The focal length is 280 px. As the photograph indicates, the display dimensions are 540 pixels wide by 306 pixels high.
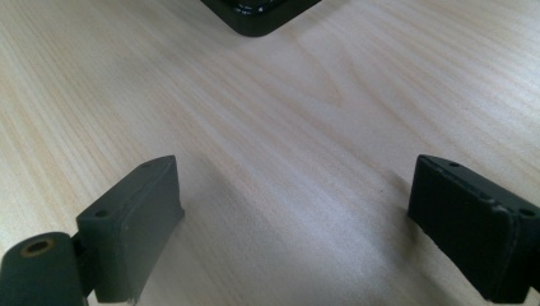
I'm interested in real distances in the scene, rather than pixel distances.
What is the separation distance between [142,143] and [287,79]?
0.067 meters

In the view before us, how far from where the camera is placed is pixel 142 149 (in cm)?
11.1

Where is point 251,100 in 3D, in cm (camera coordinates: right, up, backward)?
(-0.8, 2.3, -11.9)

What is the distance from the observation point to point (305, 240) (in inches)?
3.75

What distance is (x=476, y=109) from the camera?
0.380ft

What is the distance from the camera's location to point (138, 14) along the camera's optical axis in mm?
142

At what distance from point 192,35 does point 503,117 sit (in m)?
0.143

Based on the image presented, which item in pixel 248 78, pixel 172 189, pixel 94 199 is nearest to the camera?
pixel 172 189

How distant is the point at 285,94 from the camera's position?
120mm

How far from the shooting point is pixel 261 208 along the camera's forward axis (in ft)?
0.328

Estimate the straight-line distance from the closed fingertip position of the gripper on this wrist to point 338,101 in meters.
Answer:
0.035

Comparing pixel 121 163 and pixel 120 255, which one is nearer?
pixel 120 255

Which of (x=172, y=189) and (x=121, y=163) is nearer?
(x=172, y=189)

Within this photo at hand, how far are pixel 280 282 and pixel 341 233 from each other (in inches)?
1.03

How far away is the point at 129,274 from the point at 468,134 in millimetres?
127

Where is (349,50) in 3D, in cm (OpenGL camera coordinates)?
(3.8, 4.8, -12.9)

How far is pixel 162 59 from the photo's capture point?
13.0 centimetres

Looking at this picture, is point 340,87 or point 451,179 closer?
point 451,179

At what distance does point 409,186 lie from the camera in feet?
0.337

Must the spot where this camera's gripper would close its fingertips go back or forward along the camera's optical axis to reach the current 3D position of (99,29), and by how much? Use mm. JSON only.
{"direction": "forward", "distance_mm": 26}

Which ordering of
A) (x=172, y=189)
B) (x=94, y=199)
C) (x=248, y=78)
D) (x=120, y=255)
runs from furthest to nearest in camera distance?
1. (x=248, y=78)
2. (x=94, y=199)
3. (x=172, y=189)
4. (x=120, y=255)

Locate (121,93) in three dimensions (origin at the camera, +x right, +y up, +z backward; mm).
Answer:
(-66, 26, -122)

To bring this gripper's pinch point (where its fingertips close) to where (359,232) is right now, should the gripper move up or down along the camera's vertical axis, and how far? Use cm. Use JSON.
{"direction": "down", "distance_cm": 2.1}

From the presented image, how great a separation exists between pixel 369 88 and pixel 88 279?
0.383 feet

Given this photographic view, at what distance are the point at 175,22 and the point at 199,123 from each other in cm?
6.2

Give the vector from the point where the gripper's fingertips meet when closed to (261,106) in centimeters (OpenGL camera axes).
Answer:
(-1.2, 2.6, -0.5)

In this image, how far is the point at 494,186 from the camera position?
65 millimetres
